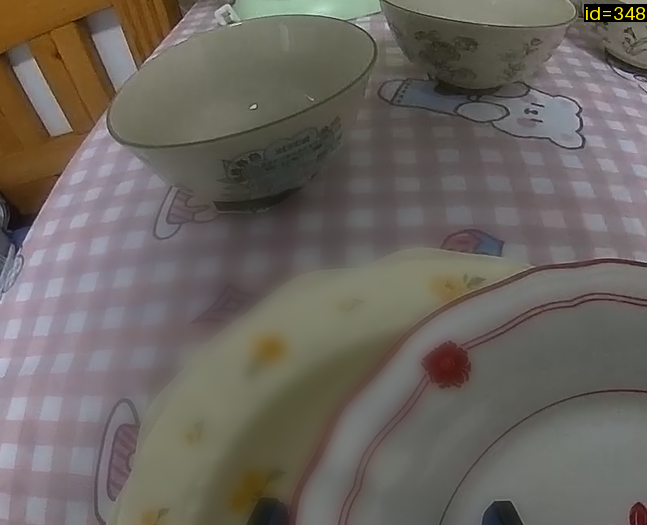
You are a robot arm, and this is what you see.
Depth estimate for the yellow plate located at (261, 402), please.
approx. 139 mm
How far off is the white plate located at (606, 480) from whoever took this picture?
approx. 106 mm
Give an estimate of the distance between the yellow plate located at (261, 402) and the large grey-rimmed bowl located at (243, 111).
approx. 174 mm
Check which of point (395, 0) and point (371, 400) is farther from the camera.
point (395, 0)
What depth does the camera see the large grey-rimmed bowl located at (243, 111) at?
approx. 255 mm
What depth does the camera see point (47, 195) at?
approx. 813 mm
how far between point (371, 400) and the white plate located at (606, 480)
approx. 71 mm
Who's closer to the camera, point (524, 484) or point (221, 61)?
point (524, 484)
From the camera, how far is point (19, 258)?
approx. 265 mm
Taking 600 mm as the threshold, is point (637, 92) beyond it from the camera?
no
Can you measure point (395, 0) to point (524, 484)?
approx. 292 mm
